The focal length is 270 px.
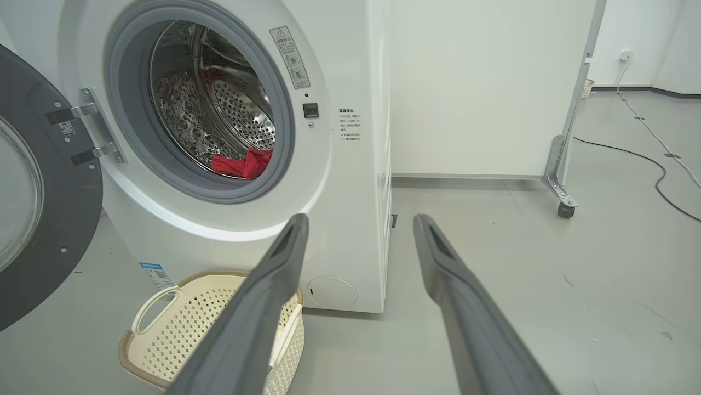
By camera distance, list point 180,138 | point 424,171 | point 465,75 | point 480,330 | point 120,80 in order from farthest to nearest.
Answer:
point 424,171, point 465,75, point 180,138, point 120,80, point 480,330

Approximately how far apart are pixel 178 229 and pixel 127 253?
52.6 centimetres

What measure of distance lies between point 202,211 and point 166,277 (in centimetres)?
22.9

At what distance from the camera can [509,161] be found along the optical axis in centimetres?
91.6

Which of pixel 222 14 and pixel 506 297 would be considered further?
pixel 506 297

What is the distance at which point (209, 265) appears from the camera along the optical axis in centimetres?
55.5

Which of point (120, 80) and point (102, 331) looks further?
point (102, 331)

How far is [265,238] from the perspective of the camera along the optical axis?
487 mm

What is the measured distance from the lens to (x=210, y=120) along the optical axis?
71.1 cm

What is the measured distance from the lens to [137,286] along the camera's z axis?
717 mm

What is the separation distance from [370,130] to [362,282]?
0.963 ft

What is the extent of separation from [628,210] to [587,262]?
0.348m

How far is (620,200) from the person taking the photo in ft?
2.884

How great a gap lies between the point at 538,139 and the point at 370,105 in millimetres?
778

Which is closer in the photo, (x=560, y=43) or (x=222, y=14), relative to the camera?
(x=222, y=14)

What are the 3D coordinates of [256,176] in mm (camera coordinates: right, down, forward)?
(-181, -36, 525)

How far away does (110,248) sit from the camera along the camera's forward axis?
88.0 centimetres

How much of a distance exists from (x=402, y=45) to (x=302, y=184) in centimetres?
58.8

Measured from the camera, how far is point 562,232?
0.777 metres

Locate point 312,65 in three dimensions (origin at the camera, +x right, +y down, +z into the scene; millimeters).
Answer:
(-46, -165, 342)

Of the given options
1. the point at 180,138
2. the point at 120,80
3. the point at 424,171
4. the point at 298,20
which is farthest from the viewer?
the point at 424,171

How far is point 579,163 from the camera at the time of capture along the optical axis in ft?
3.699

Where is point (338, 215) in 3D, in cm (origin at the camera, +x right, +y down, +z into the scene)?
(-1.7, 3.3, 43.8)
